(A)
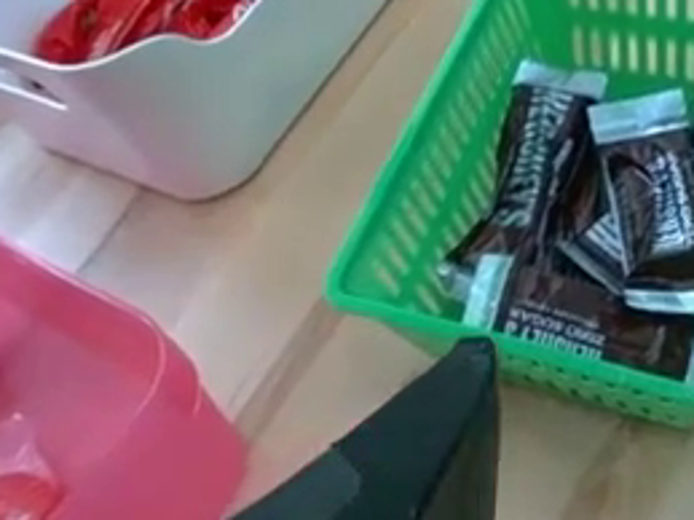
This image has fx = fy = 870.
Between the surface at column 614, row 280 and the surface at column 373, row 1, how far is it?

17.6 centimetres

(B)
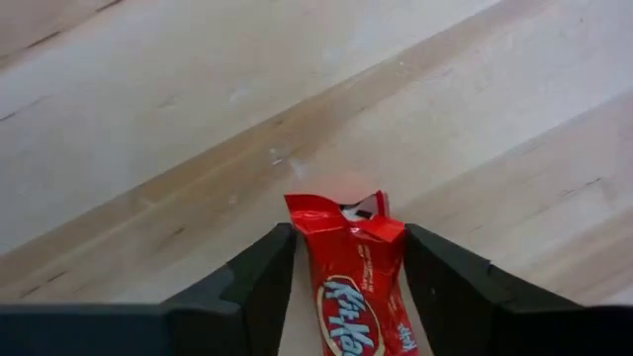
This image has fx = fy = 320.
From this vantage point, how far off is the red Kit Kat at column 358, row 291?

10.0 centimetres

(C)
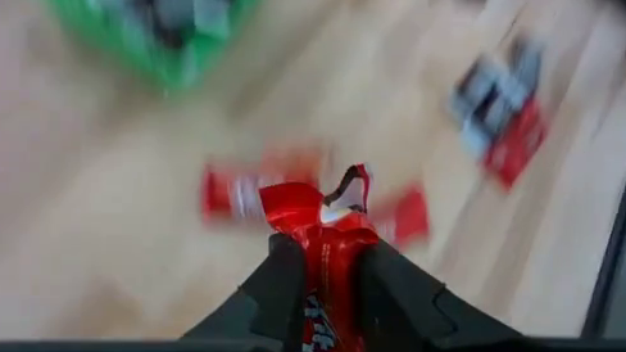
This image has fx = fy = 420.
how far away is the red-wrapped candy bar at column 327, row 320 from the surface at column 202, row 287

17.1 centimetres

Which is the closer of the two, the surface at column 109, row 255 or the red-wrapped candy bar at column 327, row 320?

the red-wrapped candy bar at column 327, row 320

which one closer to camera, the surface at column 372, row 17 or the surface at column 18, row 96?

the surface at column 18, row 96

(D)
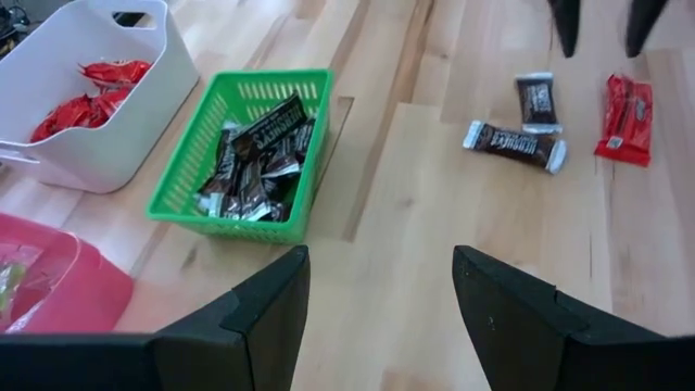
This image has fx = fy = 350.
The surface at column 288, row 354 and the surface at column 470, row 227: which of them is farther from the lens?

the surface at column 470, row 227

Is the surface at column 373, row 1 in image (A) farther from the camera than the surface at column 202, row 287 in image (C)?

yes

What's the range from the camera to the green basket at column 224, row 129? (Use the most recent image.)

31.8 centimetres

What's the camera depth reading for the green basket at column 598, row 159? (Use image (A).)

26.6 centimetres

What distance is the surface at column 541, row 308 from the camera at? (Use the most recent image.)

6.6 centimetres

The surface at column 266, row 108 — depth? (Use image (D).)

33.4 centimetres

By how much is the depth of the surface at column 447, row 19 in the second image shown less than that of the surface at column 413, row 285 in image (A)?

16.7 centimetres

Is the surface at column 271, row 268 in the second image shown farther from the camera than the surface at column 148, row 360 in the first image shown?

no

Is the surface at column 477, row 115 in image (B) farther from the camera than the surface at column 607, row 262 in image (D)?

no

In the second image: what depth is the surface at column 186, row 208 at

10.1 centimetres

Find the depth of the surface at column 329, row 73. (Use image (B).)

9.5 centimetres

